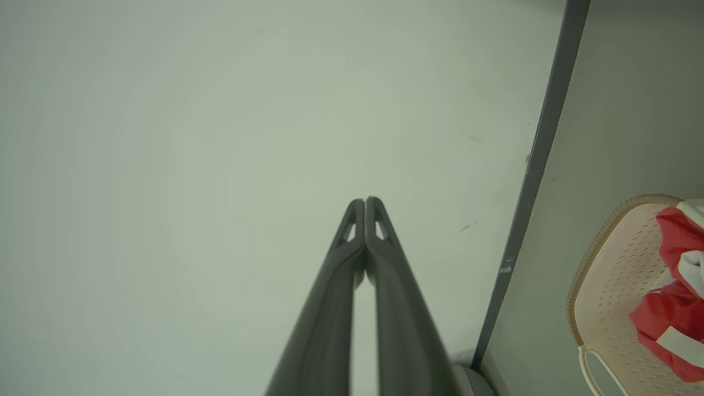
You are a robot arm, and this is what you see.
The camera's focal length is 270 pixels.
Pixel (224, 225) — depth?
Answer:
Around 62.1 centimetres.
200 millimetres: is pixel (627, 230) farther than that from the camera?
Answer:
yes
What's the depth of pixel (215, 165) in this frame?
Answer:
It's about 54.0 centimetres away.
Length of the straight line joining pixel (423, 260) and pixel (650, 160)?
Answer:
Looks like 52.1 centimetres.
